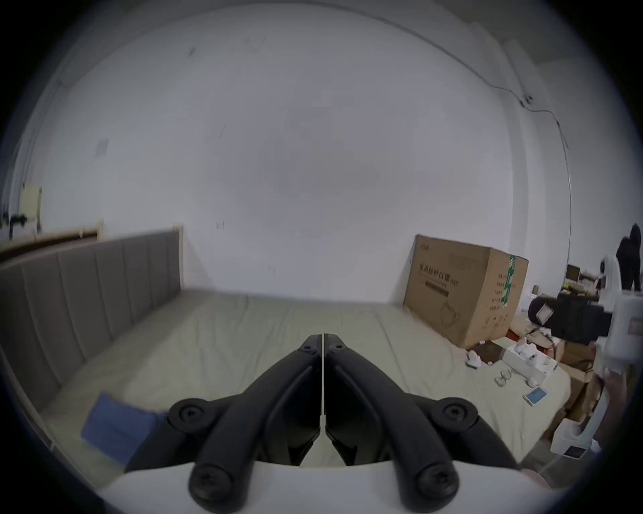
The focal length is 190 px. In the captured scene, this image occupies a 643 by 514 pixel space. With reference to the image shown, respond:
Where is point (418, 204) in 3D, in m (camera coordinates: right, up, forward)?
(0.664, 0.366, 1.176)

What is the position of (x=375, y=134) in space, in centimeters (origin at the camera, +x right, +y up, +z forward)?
(34.7, 80.5, 104.1)

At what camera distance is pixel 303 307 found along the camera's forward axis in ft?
3.389

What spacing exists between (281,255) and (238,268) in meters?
0.274

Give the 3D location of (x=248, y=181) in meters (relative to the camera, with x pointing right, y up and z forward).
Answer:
(-0.420, 0.439, 0.988)

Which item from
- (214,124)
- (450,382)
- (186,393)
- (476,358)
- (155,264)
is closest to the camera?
(186,393)

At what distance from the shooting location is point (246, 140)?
3.066 feet

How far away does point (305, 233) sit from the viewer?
109.6 centimetres

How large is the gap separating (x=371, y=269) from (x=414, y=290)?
333 mm

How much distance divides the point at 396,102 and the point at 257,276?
5.050 feet

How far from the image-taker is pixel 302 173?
40.52 inches

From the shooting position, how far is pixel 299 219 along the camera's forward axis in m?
1.076

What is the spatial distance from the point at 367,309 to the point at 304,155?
3.271 feet

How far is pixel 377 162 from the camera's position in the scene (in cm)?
108.0

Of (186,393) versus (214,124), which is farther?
(214,124)

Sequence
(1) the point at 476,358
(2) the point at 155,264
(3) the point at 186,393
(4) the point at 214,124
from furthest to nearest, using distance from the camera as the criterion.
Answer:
(4) the point at 214,124, (2) the point at 155,264, (1) the point at 476,358, (3) the point at 186,393

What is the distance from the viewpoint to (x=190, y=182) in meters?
0.921

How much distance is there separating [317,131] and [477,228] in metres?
1.518

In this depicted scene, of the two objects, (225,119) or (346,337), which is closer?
(346,337)

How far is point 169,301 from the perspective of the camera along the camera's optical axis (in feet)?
2.589

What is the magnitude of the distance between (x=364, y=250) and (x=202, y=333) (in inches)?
38.73

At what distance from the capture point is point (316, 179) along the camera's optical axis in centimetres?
104.9
